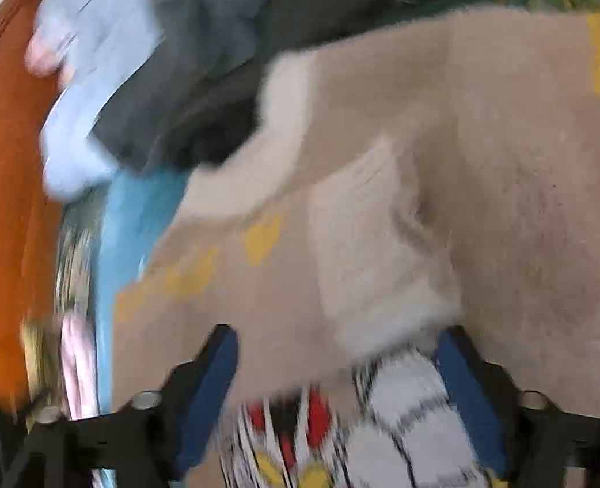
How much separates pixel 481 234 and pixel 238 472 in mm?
191

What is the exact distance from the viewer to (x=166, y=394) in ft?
0.259

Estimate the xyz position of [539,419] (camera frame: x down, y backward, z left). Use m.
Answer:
(0.040, -0.058, -0.053)

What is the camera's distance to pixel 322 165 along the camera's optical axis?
0.160 meters

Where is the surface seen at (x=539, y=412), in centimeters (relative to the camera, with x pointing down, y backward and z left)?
(4.0, -6.1, -5.4)

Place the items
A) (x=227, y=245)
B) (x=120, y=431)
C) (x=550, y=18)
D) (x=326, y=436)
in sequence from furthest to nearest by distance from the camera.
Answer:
(x=227, y=245) > (x=326, y=436) > (x=550, y=18) > (x=120, y=431)

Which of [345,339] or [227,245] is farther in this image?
[227,245]

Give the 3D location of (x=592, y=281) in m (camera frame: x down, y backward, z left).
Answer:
(0.012, -0.079, -0.087)

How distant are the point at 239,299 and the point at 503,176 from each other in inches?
5.56

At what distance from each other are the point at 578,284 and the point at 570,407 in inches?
1.55

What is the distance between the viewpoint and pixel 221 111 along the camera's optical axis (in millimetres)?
254

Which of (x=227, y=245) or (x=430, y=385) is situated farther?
(x=227, y=245)

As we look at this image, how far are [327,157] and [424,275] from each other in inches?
2.85

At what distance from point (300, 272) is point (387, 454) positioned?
8.9 cm

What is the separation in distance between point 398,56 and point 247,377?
0.175m

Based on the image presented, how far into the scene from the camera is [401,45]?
0.131 meters

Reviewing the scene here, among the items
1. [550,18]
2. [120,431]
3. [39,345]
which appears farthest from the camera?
[39,345]

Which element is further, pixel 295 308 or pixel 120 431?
pixel 295 308

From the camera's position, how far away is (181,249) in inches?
9.20

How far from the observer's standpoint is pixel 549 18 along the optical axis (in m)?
0.092

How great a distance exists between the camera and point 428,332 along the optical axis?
118mm

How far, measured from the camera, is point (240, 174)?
210 mm

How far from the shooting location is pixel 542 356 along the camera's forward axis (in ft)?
0.285
